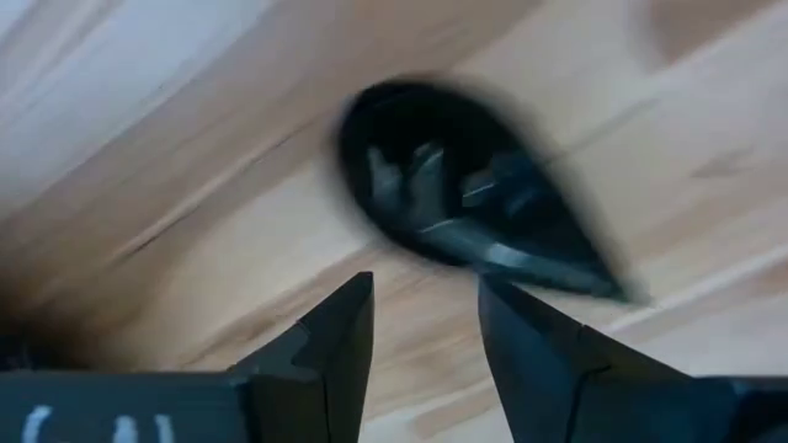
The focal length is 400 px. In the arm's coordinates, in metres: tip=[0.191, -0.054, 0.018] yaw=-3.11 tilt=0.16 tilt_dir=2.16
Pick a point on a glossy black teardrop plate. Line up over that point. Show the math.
Glossy black teardrop plate: pixel (474, 198)
Spot straight below the gripper: (425, 262)
Offset right in the picture ~ 0.015 m
Offset up in the picture ~ 0.020 m
Picture right, in the arm's axes = (cos(yaw), sin(yaw)) = (cos(-3.11), sin(-3.11)) = (-1.000, -0.032)
Picture up, in the arm's axes = (-sin(yaw), cos(yaw)) = (0.032, -1.000)
Move = offset right * picture right + offset up * picture up = 0.015 * (-1.000, -0.032) + 0.020 * (0.032, -1.000) = (-0.014, -0.020) m
Target = tip + move = (0.191, -0.054) + (-0.014, -0.020) = (0.177, -0.074) m
Distance to move = sqrt((-0.014)**2 + (-0.020)**2) = 0.024 m
Already lined up (within 0.02 m)? 0.024 >= 0.02, so no
